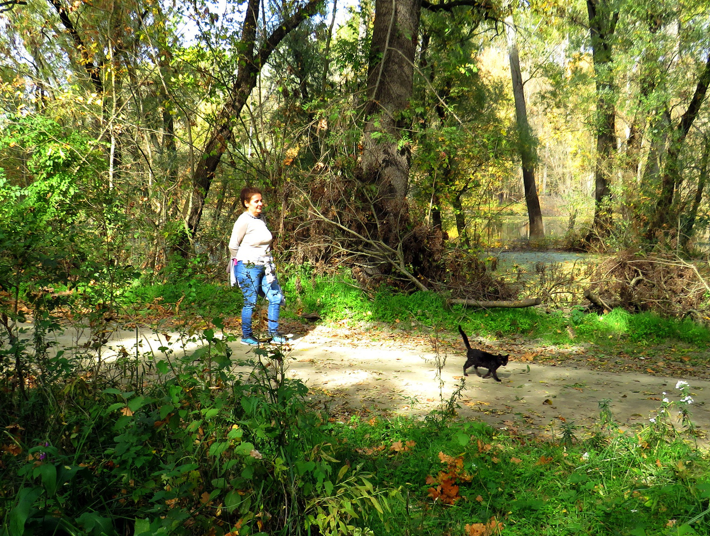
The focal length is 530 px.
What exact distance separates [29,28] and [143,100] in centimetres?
304

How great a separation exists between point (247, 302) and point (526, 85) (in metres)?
40.6

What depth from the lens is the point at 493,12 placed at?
13868mm

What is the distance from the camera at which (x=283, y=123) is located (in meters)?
13.1

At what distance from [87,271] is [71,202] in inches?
225

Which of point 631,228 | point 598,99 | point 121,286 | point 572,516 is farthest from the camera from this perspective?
point 598,99

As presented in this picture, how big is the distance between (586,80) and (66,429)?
1756 centimetres

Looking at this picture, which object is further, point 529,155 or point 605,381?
point 529,155

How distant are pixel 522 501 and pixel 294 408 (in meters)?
1.72

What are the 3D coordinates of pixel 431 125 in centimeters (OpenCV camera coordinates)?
(198, -371, 1384)

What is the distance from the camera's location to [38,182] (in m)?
9.49

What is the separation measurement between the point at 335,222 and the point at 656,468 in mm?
8340

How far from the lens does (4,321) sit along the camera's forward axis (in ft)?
13.7

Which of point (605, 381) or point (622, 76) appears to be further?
point (622, 76)

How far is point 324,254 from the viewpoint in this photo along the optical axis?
11.8 m

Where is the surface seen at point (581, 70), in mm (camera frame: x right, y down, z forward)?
(8034, -7028, 18747)

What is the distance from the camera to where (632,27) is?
1402 centimetres

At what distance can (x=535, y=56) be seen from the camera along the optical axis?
22.5 m

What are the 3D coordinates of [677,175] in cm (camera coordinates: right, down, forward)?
(744, -213, 1217)

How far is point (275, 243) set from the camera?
39.2 ft

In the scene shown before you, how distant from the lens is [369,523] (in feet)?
11.2

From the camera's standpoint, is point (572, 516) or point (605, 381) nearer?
point (572, 516)

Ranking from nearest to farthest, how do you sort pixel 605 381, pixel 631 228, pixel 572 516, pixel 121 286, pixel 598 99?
pixel 572 516 → pixel 121 286 → pixel 605 381 → pixel 631 228 → pixel 598 99
